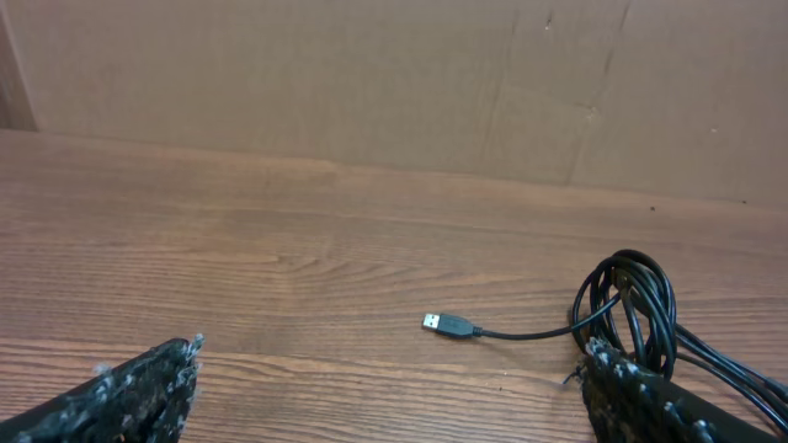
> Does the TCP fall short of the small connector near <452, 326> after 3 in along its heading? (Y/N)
Y
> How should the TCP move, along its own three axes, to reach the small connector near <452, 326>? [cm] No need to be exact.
right by 5 cm, then down by 15 cm, then forward by 19 cm
